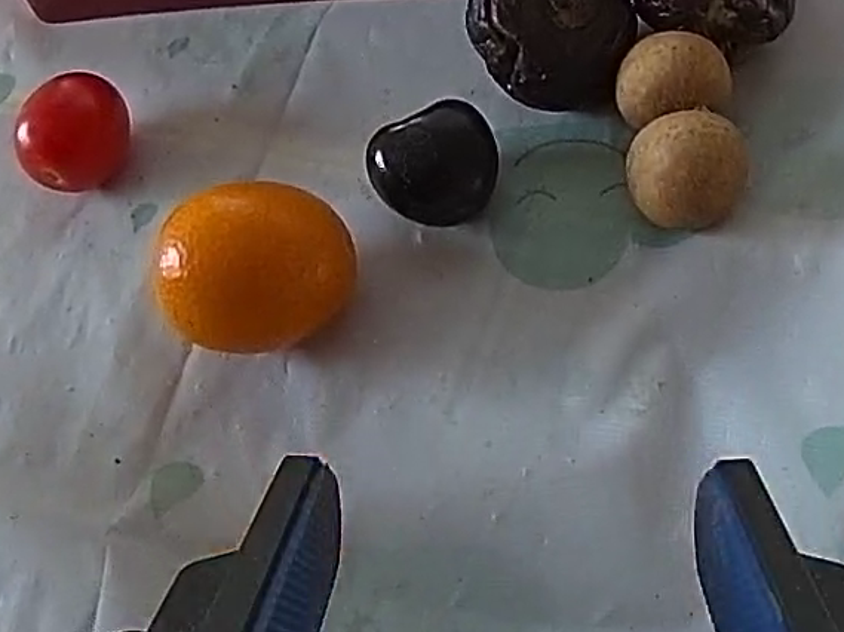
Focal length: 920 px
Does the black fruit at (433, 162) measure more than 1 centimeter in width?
Yes
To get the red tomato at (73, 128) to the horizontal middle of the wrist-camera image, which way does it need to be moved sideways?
right
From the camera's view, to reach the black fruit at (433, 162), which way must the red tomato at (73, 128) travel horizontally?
right
